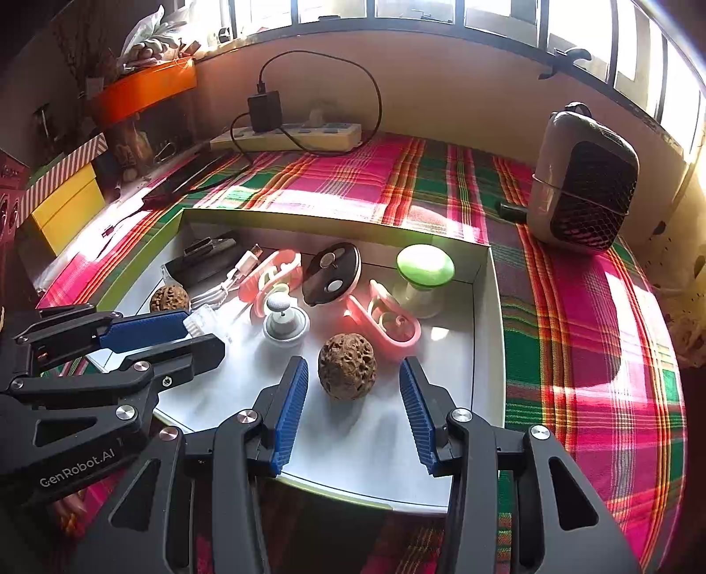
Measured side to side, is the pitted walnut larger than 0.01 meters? Yes
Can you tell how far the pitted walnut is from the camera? Around 0.113 meters
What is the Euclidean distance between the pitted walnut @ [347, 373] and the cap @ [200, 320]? Around 0.083 meters
